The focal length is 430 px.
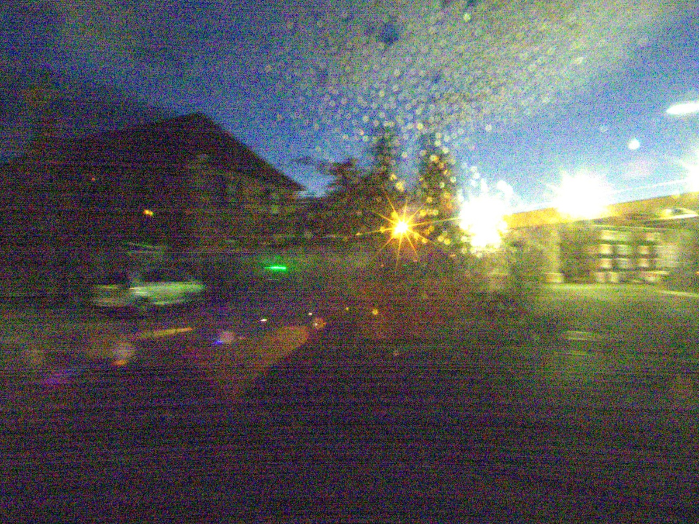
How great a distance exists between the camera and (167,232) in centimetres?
2160

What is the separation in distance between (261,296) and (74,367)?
10.2 m

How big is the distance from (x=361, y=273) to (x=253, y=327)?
691 centimetres

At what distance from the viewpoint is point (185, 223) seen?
20964mm

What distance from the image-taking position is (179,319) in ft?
44.5

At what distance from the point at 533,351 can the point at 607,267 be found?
163 feet

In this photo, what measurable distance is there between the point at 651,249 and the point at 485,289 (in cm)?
5225

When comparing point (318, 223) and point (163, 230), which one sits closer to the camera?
point (163, 230)

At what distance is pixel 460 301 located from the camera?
477 inches

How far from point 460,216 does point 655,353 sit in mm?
6386

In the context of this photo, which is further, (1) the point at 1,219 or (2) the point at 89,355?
(1) the point at 1,219

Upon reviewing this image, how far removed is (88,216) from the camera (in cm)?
2391

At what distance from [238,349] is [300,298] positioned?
8.46 m

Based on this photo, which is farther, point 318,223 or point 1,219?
point 1,219

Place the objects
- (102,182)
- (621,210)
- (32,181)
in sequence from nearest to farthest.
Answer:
(102,182) → (32,181) → (621,210)

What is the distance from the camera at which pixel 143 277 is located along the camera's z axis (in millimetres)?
14476

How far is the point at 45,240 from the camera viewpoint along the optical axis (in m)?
25.6

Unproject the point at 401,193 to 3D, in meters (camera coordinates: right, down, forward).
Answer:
(1.12, -1.42, 9.27)

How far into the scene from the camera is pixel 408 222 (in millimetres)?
10848

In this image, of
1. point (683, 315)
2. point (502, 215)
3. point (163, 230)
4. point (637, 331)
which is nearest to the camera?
point (637, 331)

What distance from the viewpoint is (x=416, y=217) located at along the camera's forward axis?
1111 cm

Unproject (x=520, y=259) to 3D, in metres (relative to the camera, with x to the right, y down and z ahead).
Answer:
(5.36, -0.07, 13.30)

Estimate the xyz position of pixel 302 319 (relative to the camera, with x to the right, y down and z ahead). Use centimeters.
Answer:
(-134, 161, 1242)
